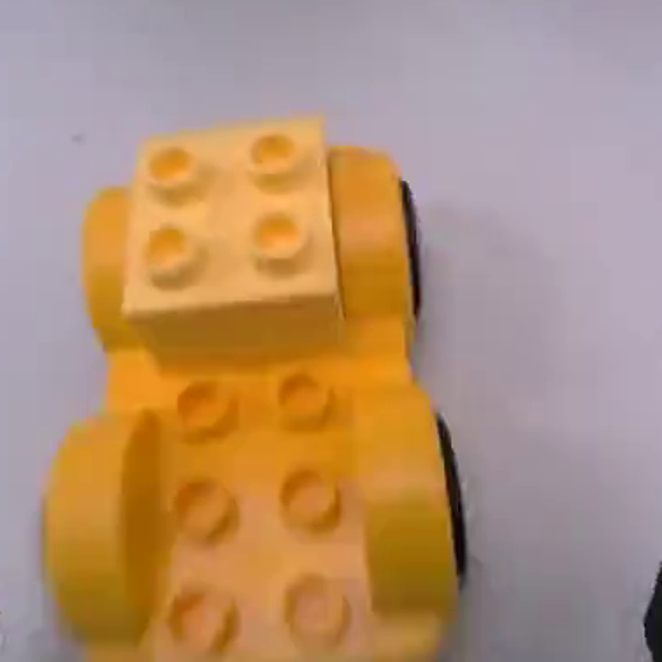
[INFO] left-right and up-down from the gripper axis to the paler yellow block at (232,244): left: 1 centimeter; up: 4 centimeters
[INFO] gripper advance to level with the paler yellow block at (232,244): 3 centimeters
